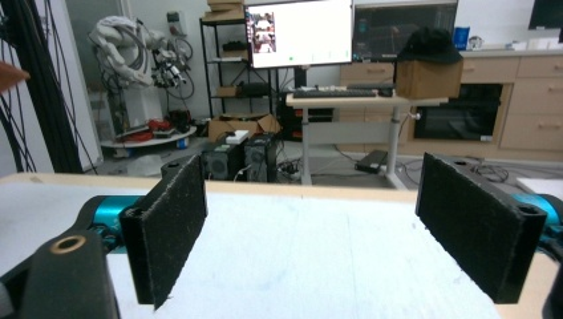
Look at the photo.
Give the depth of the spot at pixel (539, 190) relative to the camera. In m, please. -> 1.75
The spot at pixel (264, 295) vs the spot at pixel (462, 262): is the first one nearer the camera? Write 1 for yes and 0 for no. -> 0
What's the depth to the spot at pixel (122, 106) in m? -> 2.92
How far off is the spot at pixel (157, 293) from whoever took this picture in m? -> 0.07
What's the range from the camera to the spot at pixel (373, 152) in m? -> 2.47
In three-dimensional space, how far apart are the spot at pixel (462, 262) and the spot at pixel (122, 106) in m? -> 3.33
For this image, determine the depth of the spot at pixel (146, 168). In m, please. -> 2.48
